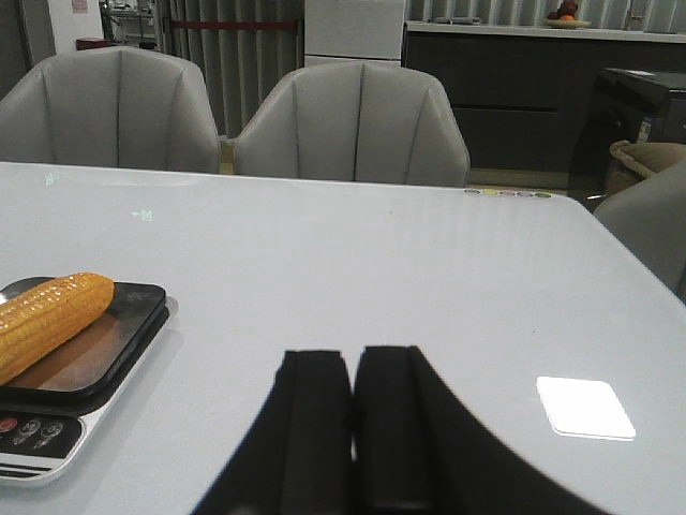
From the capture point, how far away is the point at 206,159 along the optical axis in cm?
106.4

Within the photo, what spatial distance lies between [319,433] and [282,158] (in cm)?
105.7

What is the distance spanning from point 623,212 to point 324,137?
0.61 m

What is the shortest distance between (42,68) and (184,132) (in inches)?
13.47

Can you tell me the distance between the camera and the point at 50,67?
1.12m

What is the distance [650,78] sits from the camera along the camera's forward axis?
5.713 feet

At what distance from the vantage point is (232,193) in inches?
31.46

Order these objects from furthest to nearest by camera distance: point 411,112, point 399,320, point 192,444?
1. point 411,112
2. point 399,320
3. point 192,444

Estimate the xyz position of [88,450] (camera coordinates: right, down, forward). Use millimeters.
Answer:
(-159, 129, 336)

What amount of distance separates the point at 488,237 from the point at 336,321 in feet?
0.94

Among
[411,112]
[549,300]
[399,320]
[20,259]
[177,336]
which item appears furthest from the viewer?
[411,112]

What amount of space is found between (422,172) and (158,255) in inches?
24.57

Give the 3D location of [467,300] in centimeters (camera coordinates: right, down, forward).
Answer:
(12.9, 5.6, 53.1)

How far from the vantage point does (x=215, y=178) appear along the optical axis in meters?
0.87

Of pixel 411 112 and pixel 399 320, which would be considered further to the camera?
pixel 411 112

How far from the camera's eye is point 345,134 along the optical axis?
1.15m

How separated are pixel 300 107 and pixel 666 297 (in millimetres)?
792

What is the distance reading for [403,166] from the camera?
43.75 inches

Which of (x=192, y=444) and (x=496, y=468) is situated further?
(x=192, y=444)

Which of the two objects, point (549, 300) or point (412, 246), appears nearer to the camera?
point (549, 300)

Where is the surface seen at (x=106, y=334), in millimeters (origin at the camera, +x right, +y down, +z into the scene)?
(-170, 65, 388)

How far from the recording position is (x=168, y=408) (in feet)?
1.22

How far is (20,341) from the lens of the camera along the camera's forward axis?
333 mm
